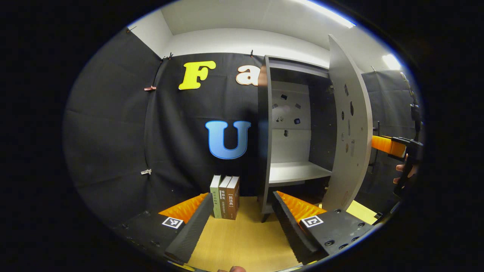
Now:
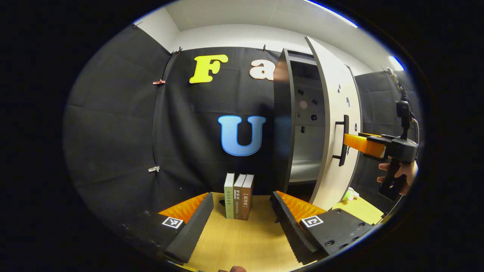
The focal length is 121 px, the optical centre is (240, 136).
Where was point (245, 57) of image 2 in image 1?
[232, 64]
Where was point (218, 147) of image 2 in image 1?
[206, 151]
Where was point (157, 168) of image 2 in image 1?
[149, 171]
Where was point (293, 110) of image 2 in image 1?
[270, 115]
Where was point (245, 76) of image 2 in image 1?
[232, 82]
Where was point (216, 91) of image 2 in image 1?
[204, 98]
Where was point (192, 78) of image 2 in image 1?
[181, 84]
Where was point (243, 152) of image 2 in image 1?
[230, 155]
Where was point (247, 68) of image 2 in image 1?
[234, 74]
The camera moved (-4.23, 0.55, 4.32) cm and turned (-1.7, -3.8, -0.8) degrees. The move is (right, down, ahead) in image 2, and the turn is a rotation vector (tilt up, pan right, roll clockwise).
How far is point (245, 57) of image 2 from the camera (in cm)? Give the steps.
In image 1: (232, 64)
Lens distortion: too large to triangulate
Estimated depth ~ 79.3 cm
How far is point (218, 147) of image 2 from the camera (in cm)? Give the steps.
In image 1: (206, 151)
Lens distortion: small
With the camera's turn undone = (206, 151) rotated by (1.7, 3.8, 0.8) degrees = (214, 147)
Parallax in x = 214 - 218 = -4 px, too small to triangulate
Estimated depth ~ 82.6 cm
